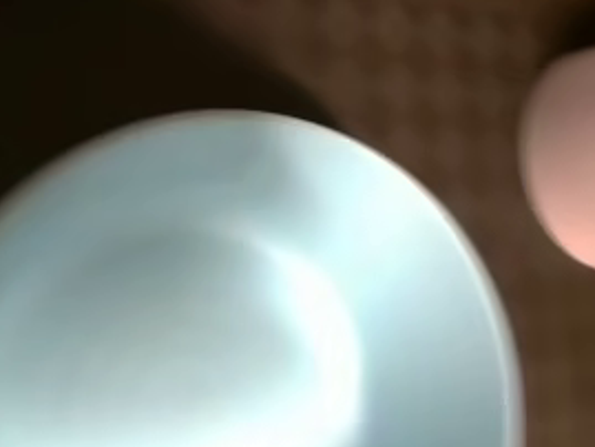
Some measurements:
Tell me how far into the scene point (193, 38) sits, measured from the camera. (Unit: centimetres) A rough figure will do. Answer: 18 cm
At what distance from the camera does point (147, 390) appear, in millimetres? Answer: 164 mm
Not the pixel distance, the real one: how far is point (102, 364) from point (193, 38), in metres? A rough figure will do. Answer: 0.08 m
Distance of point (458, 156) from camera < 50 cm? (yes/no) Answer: yes
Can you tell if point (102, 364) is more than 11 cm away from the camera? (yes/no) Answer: yes
